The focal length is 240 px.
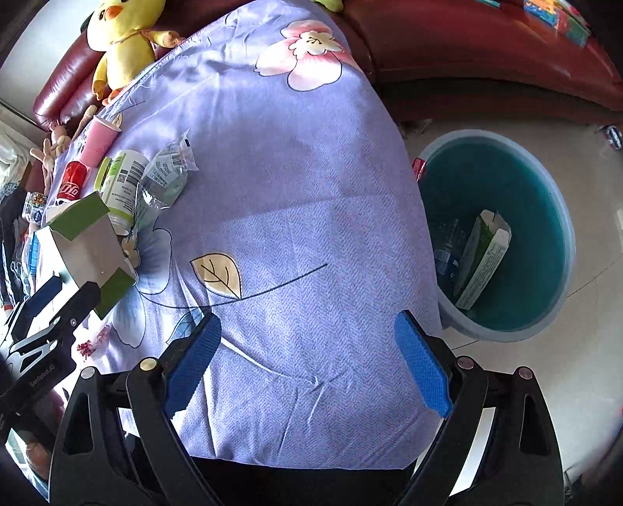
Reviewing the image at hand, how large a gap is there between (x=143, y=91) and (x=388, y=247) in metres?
0.504

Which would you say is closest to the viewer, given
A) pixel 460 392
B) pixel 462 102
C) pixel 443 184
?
pixel 460 392

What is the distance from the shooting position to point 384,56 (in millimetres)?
339

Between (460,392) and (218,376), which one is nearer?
(460,392)

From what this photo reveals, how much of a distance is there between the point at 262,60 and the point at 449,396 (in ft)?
1.124

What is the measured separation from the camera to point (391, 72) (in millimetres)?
368

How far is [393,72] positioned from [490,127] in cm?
55.1

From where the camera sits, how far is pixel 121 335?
7.54 inches

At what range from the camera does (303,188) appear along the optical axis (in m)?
0.163

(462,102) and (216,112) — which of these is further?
(462,102)

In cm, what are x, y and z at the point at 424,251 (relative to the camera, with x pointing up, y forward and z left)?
(0.0, 14.0, -7.4)

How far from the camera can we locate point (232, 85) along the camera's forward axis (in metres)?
0.225

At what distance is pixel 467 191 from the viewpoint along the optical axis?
0.954ft

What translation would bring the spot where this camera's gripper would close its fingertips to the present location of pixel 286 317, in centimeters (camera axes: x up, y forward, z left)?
(-0.6, 2.0, 1.4)

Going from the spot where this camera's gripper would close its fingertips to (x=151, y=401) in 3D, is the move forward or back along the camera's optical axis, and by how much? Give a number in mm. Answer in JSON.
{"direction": "back", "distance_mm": 80}

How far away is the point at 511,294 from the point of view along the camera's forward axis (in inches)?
9.84

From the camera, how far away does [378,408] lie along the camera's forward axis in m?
0.120

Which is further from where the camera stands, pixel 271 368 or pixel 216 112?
pixel 216 112

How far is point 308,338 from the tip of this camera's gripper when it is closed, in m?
0.022

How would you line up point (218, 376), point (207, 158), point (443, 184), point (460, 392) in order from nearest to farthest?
point (460, 392), point (218, 376), point (207, 158), point (443, 184)

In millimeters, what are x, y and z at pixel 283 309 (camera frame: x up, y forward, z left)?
(-37, 150, 15)

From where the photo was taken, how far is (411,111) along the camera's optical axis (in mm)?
520

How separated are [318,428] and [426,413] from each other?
0.071 metres

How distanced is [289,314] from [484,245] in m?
0.301

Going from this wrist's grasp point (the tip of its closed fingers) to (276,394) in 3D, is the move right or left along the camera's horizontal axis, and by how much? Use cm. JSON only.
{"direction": "left", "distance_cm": 2.2}

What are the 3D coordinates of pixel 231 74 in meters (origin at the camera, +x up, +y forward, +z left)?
(0.225, 0.232, 0.097)

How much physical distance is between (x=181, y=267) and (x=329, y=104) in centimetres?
18.4
